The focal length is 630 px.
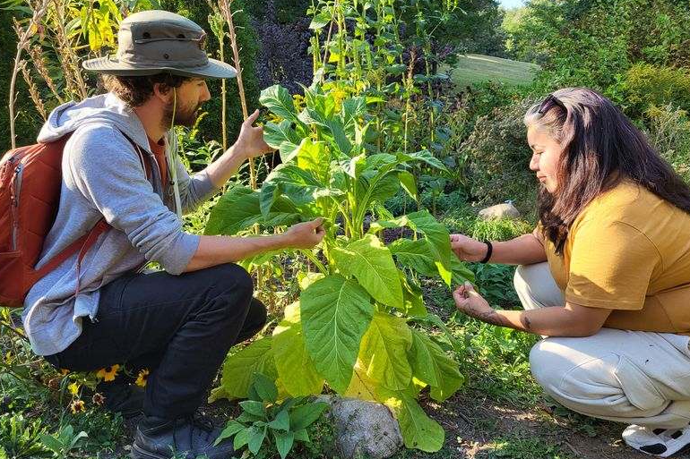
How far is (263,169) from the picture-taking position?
4.43 metres

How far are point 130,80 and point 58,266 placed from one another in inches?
27.3

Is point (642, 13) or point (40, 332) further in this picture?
point (642, 13)

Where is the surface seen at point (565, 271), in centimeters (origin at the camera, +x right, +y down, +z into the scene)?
(90, 17, 255)

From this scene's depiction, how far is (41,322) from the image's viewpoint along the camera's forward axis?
2.14 meters

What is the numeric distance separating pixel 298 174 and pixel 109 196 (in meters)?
0.66

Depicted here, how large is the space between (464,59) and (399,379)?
21.8 metres

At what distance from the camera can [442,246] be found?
7.48ft

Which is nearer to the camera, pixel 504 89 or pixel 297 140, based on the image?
pixel 297 140

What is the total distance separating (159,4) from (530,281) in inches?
87.2

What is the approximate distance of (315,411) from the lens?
2294mm

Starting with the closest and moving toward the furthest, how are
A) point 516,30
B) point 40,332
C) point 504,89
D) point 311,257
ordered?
point 40,332
point 311,257
point 504,89
point 516,30

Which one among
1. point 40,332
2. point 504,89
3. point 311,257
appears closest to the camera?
point 40,332

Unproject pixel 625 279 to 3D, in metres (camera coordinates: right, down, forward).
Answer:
(0.99, 0.18, 2.21)

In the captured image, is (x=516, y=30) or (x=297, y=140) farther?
(x=516, y=30)

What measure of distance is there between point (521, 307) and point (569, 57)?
6.83 m

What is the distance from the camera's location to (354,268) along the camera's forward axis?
2.22 m

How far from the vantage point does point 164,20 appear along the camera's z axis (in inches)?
84.4

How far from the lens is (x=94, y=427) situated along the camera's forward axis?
2442 mm

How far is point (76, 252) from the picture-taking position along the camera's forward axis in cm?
218

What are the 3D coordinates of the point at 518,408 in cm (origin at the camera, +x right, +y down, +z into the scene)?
(76, 79, 274)

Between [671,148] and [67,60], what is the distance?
5.06 m

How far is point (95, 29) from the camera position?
2571mm
